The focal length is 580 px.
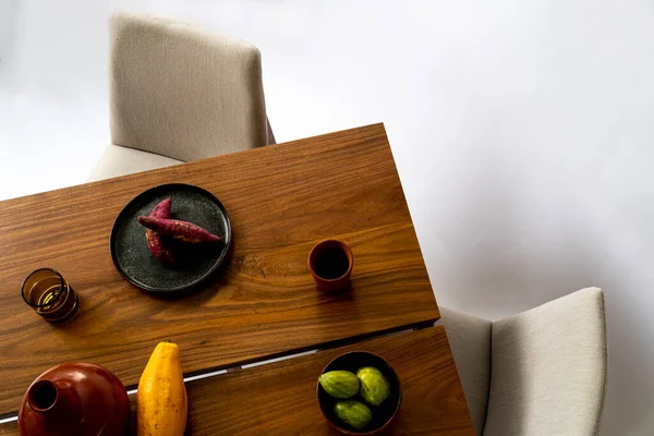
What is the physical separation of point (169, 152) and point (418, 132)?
945mm

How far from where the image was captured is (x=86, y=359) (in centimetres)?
105

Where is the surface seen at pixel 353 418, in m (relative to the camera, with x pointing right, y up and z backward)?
(0.04, -0.31, -0.89)

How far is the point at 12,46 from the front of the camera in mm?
2510

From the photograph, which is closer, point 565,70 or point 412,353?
point 412,353

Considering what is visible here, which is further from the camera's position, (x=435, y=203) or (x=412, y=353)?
(x=435, y=203)

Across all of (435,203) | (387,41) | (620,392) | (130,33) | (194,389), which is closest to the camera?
(194,389)

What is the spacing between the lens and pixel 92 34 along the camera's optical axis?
98.8 inches

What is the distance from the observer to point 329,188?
46.6 inches

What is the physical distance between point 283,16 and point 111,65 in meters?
1.18

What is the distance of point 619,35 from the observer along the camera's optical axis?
2225mm

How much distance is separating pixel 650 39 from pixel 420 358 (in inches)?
72.2

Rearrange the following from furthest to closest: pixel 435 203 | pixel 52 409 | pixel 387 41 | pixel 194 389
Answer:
pixel 387 41
pixel 435 203
pixel 194 389
pixel 52 409

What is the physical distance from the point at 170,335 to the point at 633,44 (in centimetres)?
204

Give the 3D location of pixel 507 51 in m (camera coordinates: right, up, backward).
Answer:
(0.70, 0.65, -2.25)

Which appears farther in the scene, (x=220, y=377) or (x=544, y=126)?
(x=544, y=126)

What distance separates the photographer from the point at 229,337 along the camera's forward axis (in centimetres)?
105

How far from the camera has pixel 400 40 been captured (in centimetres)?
233

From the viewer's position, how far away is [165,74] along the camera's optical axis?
1429 millimetres

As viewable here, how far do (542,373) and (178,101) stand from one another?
1.05 metres

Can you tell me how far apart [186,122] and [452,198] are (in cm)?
94

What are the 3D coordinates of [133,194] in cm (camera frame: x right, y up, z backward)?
(-40, 5, -121)

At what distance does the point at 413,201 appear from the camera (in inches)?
78.5
